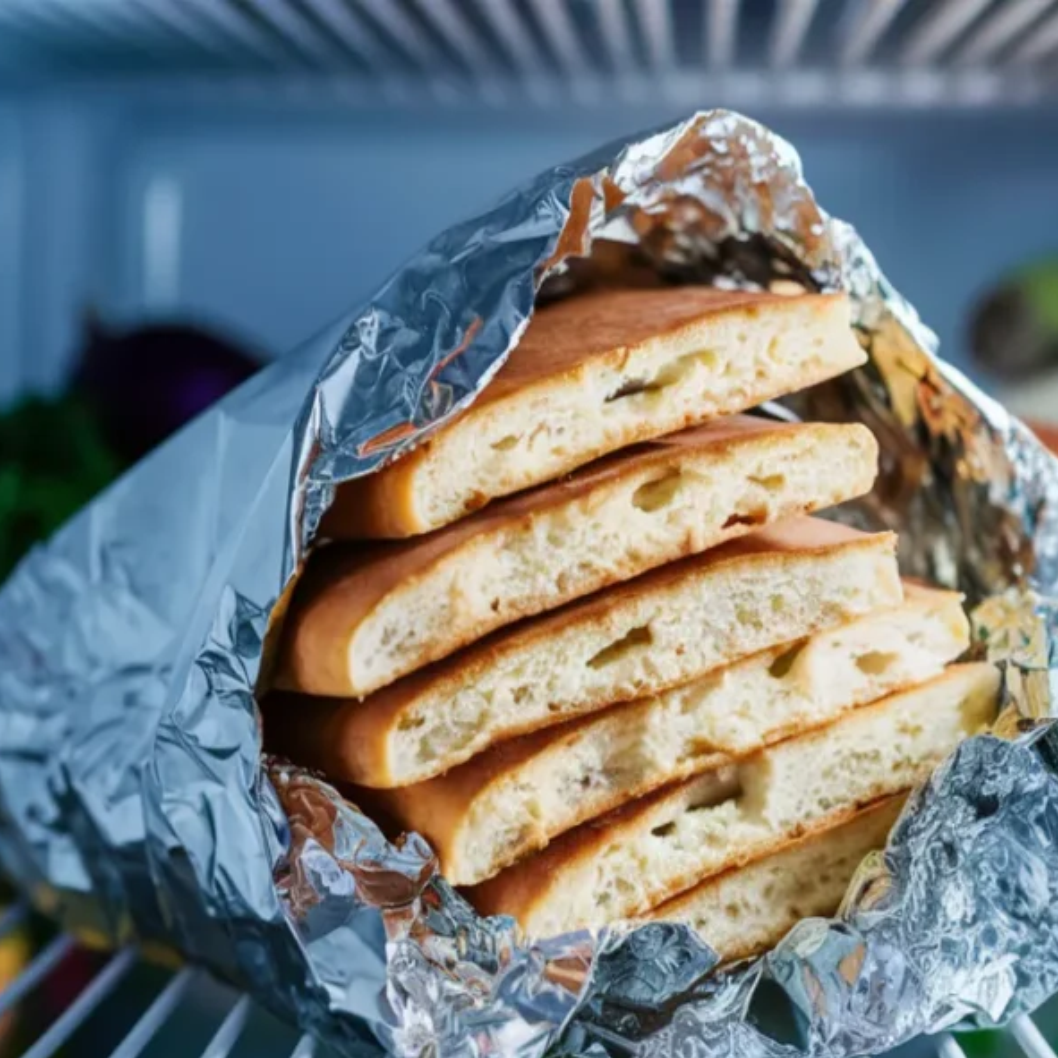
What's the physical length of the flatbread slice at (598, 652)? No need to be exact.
It's about 155mm long.
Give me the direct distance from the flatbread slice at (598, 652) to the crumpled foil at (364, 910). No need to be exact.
Roughly 83mm in a straight line.
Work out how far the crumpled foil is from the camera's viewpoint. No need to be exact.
Depth: 583mm.
